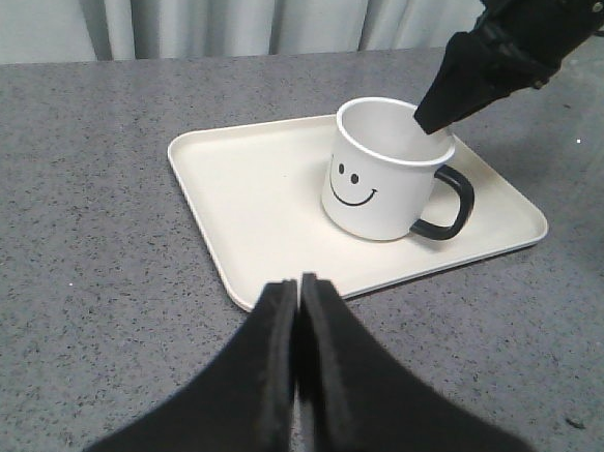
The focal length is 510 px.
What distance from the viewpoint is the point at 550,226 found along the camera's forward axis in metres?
0.479

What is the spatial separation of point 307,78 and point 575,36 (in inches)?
13.65

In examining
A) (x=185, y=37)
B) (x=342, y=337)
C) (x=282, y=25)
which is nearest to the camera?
(x=342, y=337)

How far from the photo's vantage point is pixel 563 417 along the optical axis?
33.4 cm

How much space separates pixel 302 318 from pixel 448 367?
0.857 ft

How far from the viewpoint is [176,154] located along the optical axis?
455mm

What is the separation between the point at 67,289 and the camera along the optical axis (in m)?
0.340

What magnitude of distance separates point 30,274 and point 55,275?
1.6 cm

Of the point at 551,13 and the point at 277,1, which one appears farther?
the point at 277,1

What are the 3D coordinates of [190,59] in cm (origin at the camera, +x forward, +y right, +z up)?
(60.6, -13.6, 20.2)

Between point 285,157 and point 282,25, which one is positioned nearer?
point 285,157

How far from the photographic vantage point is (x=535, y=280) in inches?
16.59

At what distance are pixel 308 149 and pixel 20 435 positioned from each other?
13.10 inches

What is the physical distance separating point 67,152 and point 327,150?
239 millimetres

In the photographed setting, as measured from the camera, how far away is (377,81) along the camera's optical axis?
0.643 m

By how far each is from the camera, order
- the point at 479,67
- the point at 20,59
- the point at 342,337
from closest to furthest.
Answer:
the point at 342,337
the point at 479,67
the point at 20,59

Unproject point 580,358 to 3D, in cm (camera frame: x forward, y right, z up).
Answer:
(37.1, 19.8, -9.4)

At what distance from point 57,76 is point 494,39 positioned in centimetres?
43.3

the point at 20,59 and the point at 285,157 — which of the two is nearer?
the point at 285,157

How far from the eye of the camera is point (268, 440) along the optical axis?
0.062 meters

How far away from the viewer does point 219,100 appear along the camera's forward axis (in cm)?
54.7

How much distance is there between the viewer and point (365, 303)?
373 mm

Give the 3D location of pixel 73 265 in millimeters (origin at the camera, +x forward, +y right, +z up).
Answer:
(354, -158, -27)
